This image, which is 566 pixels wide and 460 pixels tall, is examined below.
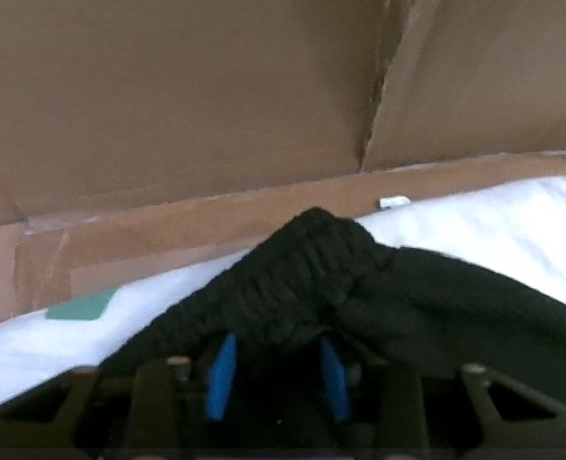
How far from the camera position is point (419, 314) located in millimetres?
150

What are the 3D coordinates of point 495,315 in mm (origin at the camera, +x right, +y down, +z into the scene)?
(83, 33, 151)

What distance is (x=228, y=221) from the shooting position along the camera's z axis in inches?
10.28

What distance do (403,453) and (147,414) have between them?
4.5 centimetres

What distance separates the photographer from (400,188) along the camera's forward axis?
26.7 cm

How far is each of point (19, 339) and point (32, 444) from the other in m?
0.16

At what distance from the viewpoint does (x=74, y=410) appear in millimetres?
68

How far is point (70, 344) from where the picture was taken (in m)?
0.18

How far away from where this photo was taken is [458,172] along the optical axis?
0.870 ft

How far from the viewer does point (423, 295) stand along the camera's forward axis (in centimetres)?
15.0

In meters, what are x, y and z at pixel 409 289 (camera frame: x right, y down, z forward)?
(0.046, 0.021, 0.150)

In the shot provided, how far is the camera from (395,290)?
0.15 m
